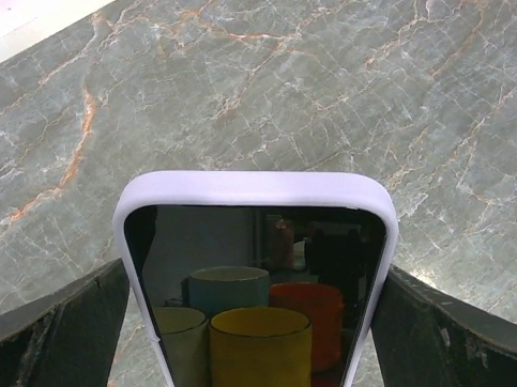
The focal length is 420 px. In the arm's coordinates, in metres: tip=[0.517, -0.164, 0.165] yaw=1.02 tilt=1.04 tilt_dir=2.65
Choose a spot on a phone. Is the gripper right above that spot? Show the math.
Phone: pixel (255, 299)
Where the gripper would land: (245, 268)
Error right in the image ≈ 0.005 m
Error up in the image ≈ -0.010 m
Image right, in the arm's axes = (cos(yaw), sin(yaw)) = (cos(1.02), sin(1.02)) = (0.523, 0.852)
Image up, in the arm's axes = (-sin(yaw), cos(yaw)) = (-0.852, 0.523)
Move = error right × image right + error up × image up = 0.005 × (0.523, 0.852) + (-0.010) × (-0.852, 0.523) = (0.011, -0.001) m
Goal = tip + move = (0.517, -0.164) + (0.011, -0.001) = (0.528, -0.165) m
Distance to move = √(0.011² + (-0.001)²) = 0.011 m
Lined up (within 0.02 m)? 0.011 < 0.02, so yes
